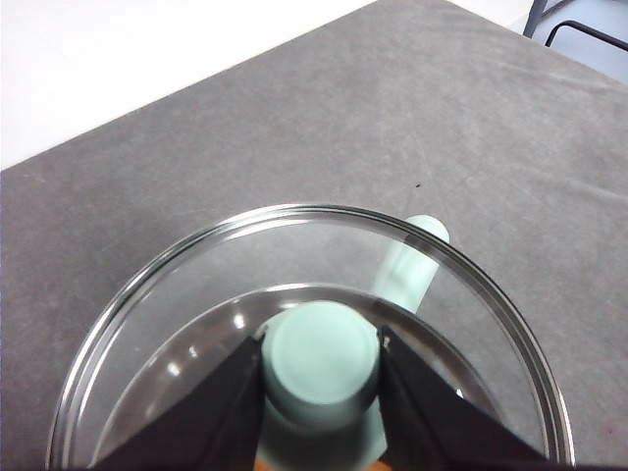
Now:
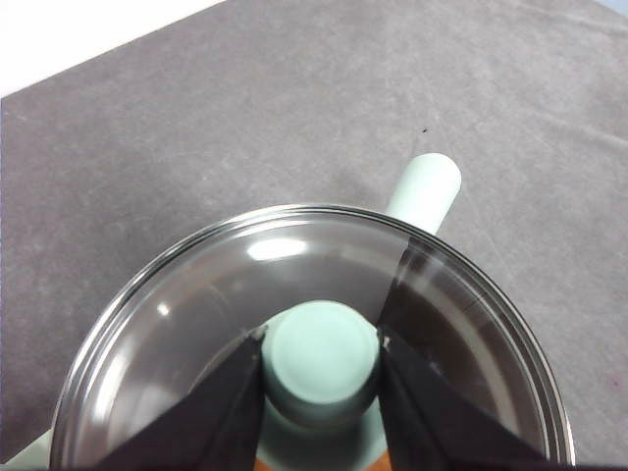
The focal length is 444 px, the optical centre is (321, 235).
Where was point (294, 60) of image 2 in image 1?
[295, 121]
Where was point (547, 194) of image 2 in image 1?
[536, 245]
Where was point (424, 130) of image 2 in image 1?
[417, 185]
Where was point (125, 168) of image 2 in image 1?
[136, 226]
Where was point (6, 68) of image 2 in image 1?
[27, 134]
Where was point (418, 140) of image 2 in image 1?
[412, 195]
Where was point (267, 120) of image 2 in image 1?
[270, 178]
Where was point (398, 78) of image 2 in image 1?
[392, 136]
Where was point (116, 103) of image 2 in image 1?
[129, 165]
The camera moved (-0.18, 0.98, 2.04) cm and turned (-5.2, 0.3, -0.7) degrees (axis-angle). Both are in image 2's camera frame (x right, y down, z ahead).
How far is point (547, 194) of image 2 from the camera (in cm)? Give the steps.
Same point in image 1: (536, 245)
Lens distortion: small
Without the rotation = (536, 245) rotated by (5.2, -0.3, 0.7) degrees = (534, 207)
Shift in x = 534 − 547 = -13 px
Pixels from centre = 534 − 321 = 213 px
Depth = (focal length × move right − pixels from centre × move ahead) / shift = (444 × (-0.18) − 213 × 2.04) / (-13) = (-79.92 − 434.52) / (-13) = -514.44 / (-13) = 39.6 cm
